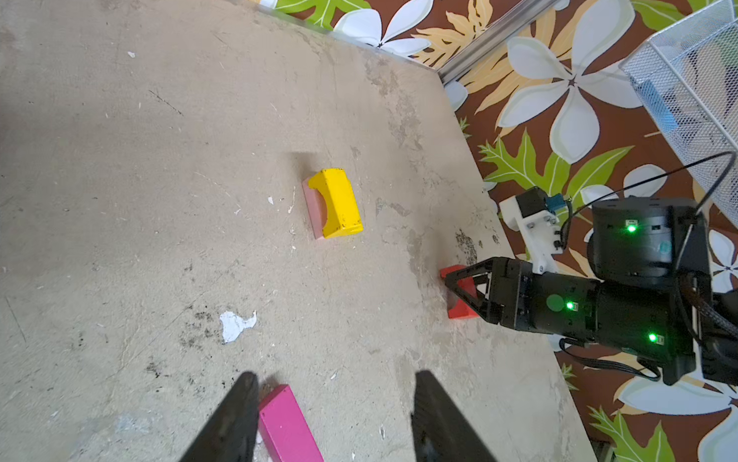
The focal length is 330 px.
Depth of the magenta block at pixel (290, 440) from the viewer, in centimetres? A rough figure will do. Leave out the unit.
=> 25
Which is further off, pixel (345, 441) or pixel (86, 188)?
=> pixel (345, 441)
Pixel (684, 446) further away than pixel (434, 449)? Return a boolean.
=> True
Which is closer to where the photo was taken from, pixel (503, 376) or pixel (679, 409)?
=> pixel (503, 376)
